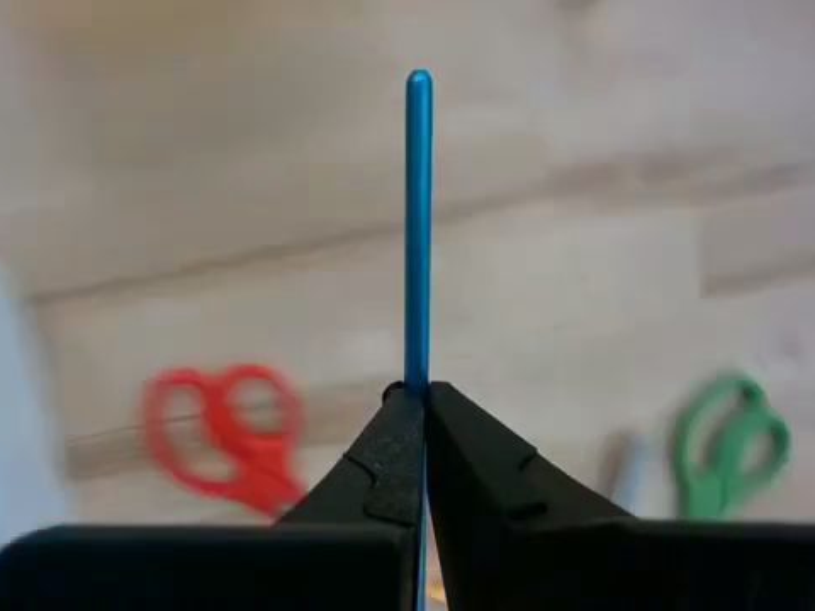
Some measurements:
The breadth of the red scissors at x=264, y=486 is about 5.7 centimeters.
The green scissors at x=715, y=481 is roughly 5.3 centimeters across.
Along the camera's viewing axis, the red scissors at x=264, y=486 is 21.9 centimeters out.
